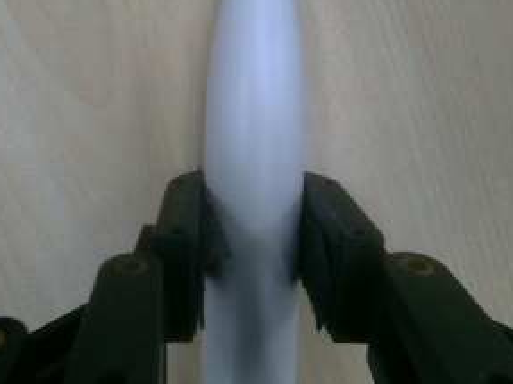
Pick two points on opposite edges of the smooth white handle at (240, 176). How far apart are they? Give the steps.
Real size ≈ 2.2 cm
Edge pixels: (204, 176), (302, 177)
Size in pixels = √((302 − 204)² + (177 − 176)²) = 98 px
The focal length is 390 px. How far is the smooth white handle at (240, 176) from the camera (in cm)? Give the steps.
Distance = focal length × real size / size in pixels = 390 × 2.2 / 98 = 8.8 cm
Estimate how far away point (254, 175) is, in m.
0.083
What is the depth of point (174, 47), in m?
0.107
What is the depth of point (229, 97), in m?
0.083
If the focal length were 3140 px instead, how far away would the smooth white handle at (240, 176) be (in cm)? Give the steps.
Distance = focal length × real size / size in pixels = 3140 × 2.2 / 98 = 70.5 cm
